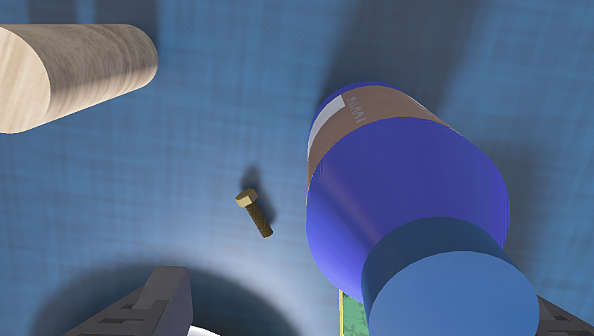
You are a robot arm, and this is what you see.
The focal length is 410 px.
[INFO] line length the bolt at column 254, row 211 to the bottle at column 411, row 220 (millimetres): 122
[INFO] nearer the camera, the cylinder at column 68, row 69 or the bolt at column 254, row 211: cylinder
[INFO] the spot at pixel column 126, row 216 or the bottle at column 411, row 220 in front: bottle at column 411, row 220
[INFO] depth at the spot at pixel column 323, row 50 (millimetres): 178
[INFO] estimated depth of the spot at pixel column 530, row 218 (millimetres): 201
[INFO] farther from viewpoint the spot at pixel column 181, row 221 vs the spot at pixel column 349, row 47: spot at pixel column 181, row 221
